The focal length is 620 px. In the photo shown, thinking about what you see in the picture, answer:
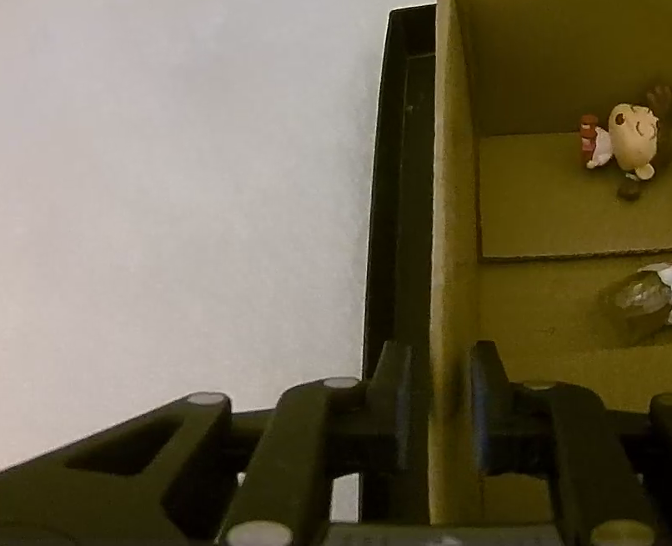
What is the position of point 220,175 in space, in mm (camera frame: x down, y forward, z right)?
(-50, 321, -61)

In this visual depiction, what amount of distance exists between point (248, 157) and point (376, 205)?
101mm

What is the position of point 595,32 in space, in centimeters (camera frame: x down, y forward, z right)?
(-9.0, 20.6, 9.6)

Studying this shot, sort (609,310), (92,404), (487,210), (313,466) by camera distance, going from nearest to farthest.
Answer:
(313,466)
(609,310)
(487,210)
(92,404)

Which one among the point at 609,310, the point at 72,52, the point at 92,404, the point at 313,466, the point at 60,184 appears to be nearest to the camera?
the point at 313,466

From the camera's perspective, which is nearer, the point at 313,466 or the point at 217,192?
the point at 313,466

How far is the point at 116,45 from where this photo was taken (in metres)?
0.422

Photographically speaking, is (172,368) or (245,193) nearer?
(172,368)

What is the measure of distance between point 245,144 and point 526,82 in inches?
6.16

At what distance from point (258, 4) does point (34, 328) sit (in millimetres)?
252

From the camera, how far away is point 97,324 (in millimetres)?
299

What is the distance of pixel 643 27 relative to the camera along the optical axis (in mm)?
199

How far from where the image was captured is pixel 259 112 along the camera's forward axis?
1.103 ft

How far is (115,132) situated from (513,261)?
0.858ft

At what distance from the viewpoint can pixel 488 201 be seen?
249 mm

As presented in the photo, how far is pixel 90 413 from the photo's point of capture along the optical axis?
0.276 metres

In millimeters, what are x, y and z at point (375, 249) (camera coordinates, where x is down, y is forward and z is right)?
(-9, 241, 15)

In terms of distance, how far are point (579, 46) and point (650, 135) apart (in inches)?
1.76

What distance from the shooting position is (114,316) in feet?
0.978

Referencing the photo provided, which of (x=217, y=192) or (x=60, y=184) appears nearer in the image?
(x=217, y=192)

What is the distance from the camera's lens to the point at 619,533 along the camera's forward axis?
5.8 centimetres

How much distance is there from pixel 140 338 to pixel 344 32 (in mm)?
209

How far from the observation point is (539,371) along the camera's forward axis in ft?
0.691
